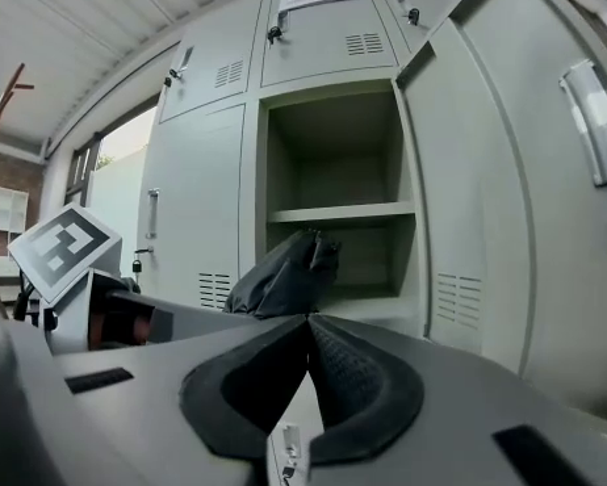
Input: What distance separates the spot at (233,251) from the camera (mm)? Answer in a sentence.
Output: The depth is 321 millimetres.
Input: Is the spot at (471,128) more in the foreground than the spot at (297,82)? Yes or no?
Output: yes
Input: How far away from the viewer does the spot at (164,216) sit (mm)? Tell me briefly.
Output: 361 millimetres or so.
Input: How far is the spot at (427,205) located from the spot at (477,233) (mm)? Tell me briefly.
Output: Somewhere around 90 millimetres.
